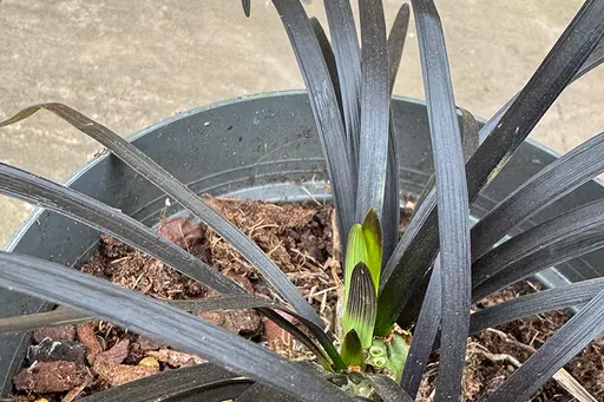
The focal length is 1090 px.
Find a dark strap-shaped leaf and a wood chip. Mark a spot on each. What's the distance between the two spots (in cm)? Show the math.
Dark strap-shaped leaf: at (445, 202), depth ≈ 20.4 cm
Wood chip: at (51, 377), depth ≈ 27.1 cm
Difference in the image plane ≈ 9.7 cm
Depth difference = 27.1 − 20.4 = 6.7 cm
Distance = √(difference in the image plane² + depth difference²) = √(9.7² + 6.7²) = 11.8 cm
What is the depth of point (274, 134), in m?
0.297
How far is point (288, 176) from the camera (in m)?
0.310
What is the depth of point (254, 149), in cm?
29.9
